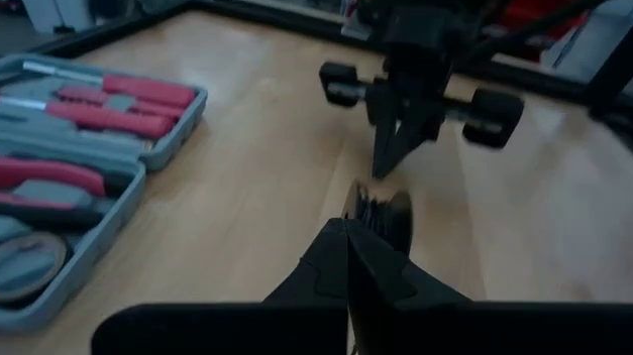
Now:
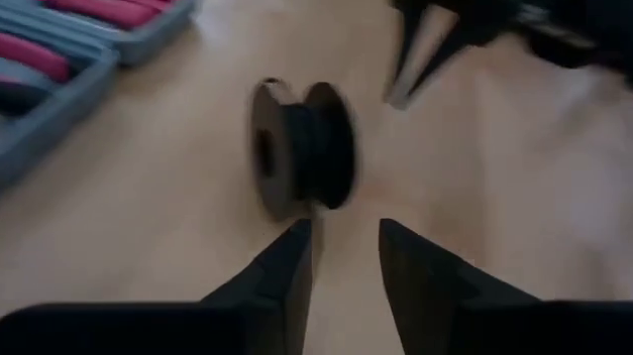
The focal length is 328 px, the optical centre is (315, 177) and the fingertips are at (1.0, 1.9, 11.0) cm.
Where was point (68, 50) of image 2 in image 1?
[106, 169]
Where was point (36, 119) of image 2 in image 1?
[92, 239]
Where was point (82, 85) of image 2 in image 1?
[123, 200]
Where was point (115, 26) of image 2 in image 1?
[138, 137]
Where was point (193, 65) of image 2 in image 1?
[208, 158]
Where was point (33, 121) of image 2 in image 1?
[90, 241]
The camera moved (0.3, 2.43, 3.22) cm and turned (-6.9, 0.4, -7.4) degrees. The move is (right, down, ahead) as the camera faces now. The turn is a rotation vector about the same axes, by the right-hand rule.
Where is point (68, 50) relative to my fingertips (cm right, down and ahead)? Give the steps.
Match in image 1: (106, 169)
Lens distortion: small
Without the rotation = (106, 169) rotated by (6.9, -0.4, 7.4) degrees = (105, 101)
Shift in y = 101 − 50 = 51 px
Pixels from centre = 101 − 177 = -76 px
Depth = (focal length × move down − pixels from centre × move ahead) ÷ shift = (328 × 2.43 − (-76) × 3.22) ÷ 51 = (797.04 − (-244.72)) ÷ 51 = 1041.76 ÷ 51 = 20.4 cm
Right of the camera ≈ -15.6 cm
Down from the camera ≈ -8.0 cm
From the fingertips = (right, down, depth) − fingertips = (-15.6, -8.0, 20.4) − (1.0, 1.9, 11.0) = (-16.6, -9.9, 9.4) cm
Between the fingers? no
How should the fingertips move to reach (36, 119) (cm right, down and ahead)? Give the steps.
Match in image 1: (92, 239)
Lens distortion: small
Without the rotation = (92, 239) rotated by (6.9, -0.4, 7.4) degrees = (87, 170)
Shift in x = 87 − 36 = 51 px
Pixels from centre = 87 − 315 = -228 px
Depth = (focal length × move right − pixels from centre × move ahead) ÷ shift = (328 × 0.3 − (-228) × 3.22) ÷ 51 = (98.4 − (-734.16)) ÷ 51 = 832.56 ÷ 51 = 16.3 cm
Right of the camera = (x − centre x) × depth ÷ focal length = (36 − 315) × 16.3 ÷ 328 = -13.9 cm
Down from the camera = (y − centre y) × depth ÷ focal length = (119 − 177) × 16.3 ÷ 328 = -2.9 cm
From the fingertips = (right, down, depth) − fingertips = (-13.9, -2.9, 16.3) − (1.0, 1.9, 11.0) = (-14.9, -4.8, 5.3) cm
Between the fingers? no
